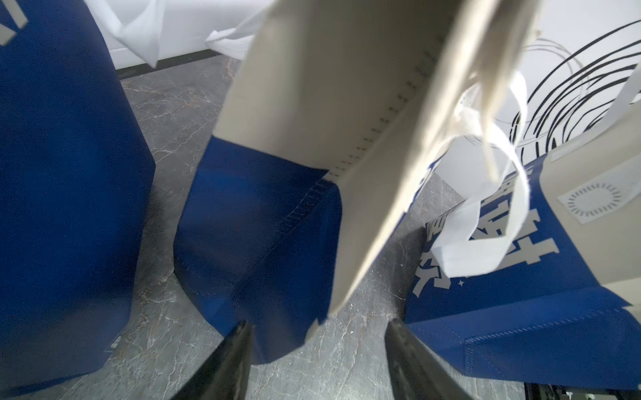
The point at <165, 158> — depth in cm? approx. 26.5 centimetres
Am I right that the point at <193, 61> is closer to the camera than the point at <124, 344>, or not? no
depth from camera for the point at <532, 370>
In cm, please. approx. 23.3 centimetres
